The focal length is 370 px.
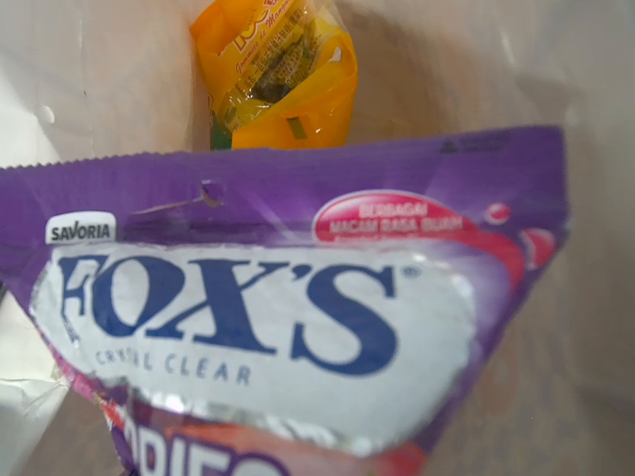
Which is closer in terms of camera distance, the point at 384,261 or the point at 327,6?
the point at 384,261

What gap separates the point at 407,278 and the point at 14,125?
0.140 m

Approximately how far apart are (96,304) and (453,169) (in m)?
0.065

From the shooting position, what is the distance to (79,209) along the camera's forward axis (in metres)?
0.072

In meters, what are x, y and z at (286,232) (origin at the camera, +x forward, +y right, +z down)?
(0.070, -0.006, -0.001)

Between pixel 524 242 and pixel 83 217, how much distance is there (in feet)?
0.265

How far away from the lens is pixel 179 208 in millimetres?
72

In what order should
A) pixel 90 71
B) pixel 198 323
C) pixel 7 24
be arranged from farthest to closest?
pixel 90 71
pixel 7 24
pixel 198 323

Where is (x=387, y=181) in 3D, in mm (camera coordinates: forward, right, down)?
(70, 11, -9)

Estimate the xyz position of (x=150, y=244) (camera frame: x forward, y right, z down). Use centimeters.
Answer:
(6.9, -3.3, 0.1)

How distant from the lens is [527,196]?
0.223 feet

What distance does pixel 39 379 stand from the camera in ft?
0.385

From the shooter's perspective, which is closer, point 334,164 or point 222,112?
point 334,164

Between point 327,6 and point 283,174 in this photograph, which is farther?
point 327,6

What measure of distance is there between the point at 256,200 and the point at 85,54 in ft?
0.435

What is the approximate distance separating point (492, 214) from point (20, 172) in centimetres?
9.5

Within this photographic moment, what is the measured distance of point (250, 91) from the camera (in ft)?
0.820

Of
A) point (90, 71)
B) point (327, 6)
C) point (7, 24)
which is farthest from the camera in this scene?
point (327, 6)

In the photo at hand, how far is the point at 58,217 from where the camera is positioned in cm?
7.1

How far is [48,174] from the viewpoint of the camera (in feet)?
0.241

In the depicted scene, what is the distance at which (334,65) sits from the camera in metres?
0.225

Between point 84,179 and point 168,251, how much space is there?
0.028 m

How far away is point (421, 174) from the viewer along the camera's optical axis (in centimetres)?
6.9
